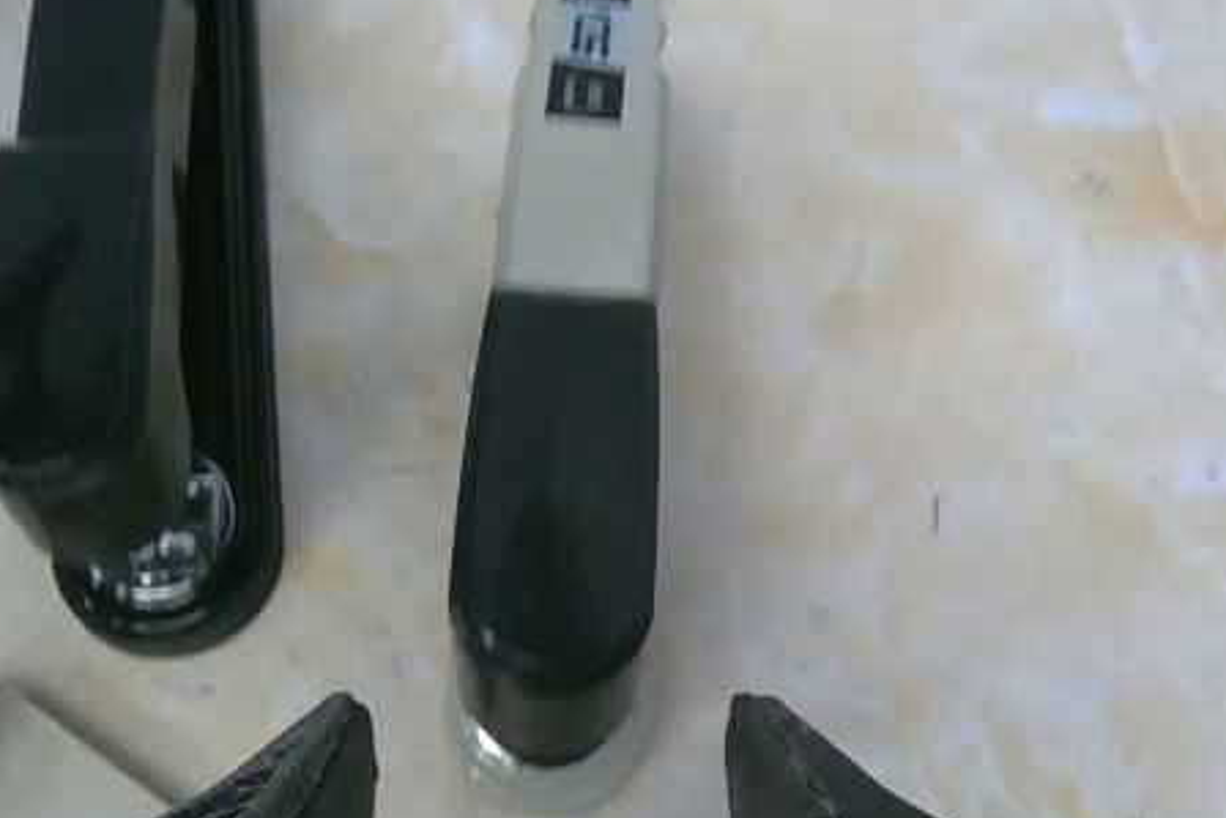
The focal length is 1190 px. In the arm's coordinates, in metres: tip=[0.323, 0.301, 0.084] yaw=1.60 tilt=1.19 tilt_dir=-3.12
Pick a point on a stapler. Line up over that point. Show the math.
Stapler: at (116, 367)
Where the gripper would land: (556, 740)
Error right in the image ≈ -0.065 m
Error up in the image ≈ 0.051 m
Image right, in the arm's axes = (cos(yaw), sin(yaw)) = (cos(1.60), sin(1.60)) = (-0.029, 1.000)
Image up, in the arm's axes = (-sin(yaw), cos(yaw)) = (-1.000, -0.029)
Move = error right * image right + error up * image up = -0.065 * (-0.029, 1.000) + 0.051 * (-1.000, -0.029) = (-0.049, -0.066) m
Target = tip + move = (0.323, 0.301) + (-0.049, -0.066) = (0.274, 0.235) m
Distance to move = sqrt((-0.049)^2 + (-0.066)^2) = 0.082 m
Lined up before moving (within 0.02 m)? 0.082 >= 0.02, so no
